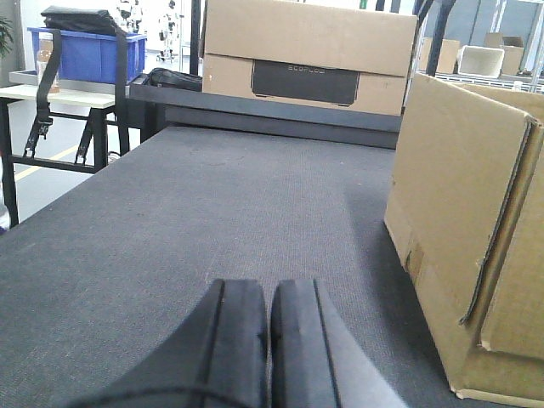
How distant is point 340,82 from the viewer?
940 millimetres

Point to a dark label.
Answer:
(306, 82)

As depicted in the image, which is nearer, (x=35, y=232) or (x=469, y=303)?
(x=469, y=303)

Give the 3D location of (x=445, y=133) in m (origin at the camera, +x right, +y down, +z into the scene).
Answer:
(0.156, -0.044, 0.356)

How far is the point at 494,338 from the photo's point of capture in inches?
10.50

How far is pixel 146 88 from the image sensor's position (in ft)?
3.072

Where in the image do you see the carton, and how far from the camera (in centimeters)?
(463, 229), 29.8 centimeters

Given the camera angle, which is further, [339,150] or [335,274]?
[339,150]

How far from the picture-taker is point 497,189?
0.836ft

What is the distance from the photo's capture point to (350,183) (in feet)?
2.334

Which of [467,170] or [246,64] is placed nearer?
[467,170]

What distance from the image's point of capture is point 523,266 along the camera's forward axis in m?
0.246

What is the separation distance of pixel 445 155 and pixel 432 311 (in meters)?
0.130

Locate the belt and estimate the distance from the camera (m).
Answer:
(212, 213), 0.542 m

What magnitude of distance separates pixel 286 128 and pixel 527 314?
28.93 inches

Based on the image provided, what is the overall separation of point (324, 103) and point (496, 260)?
736mm

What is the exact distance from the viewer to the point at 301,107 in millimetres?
934

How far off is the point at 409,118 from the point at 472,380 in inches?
11.83

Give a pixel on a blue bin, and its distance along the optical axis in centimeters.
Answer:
(85, 53), 130.2 centimeters

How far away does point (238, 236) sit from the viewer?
48.9 cm

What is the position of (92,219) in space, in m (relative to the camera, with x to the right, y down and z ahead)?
(-0.199, 0.039, 0.496)
